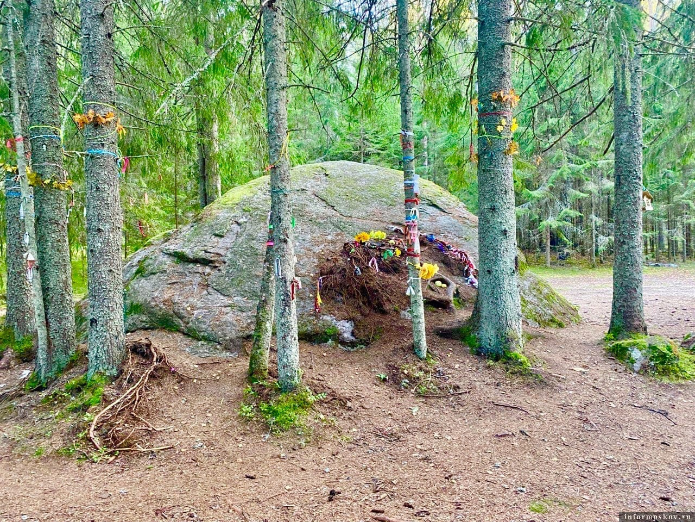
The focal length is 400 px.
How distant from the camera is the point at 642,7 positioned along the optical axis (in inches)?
223

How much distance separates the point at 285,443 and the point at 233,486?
1.99 feet

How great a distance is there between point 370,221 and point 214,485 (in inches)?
199

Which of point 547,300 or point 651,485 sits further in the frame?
point 547,300

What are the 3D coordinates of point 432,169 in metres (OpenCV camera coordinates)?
(4.76, -5.13, 22.16)

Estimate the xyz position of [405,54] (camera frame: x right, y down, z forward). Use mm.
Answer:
(679, -2419, 4641)

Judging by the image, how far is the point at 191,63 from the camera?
18.0 feet

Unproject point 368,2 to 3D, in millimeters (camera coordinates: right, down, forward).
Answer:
(294, -3544, 5426)

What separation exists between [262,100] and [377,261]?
9.11ft

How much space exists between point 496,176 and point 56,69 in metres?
5.29

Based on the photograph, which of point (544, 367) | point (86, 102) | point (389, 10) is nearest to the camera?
point (86, 102)

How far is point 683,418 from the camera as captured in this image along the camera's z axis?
3.71 metres

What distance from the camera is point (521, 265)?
7.20 metres

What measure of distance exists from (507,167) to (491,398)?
2683mm

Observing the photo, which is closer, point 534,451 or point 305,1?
point 534,451

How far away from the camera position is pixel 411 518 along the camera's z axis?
2510mm

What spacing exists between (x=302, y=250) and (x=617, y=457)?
15.6ft

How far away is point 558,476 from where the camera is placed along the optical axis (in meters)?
2.95

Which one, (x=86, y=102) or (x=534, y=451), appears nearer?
(x=534, y=451)

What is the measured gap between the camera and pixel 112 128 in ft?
13.2

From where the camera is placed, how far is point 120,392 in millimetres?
3787

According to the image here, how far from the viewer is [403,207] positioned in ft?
24.7

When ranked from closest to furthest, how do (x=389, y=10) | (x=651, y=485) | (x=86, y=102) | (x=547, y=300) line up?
(x=651, y=485), (x=86, y=102), (x=389, y=10), (x=547, y=300)
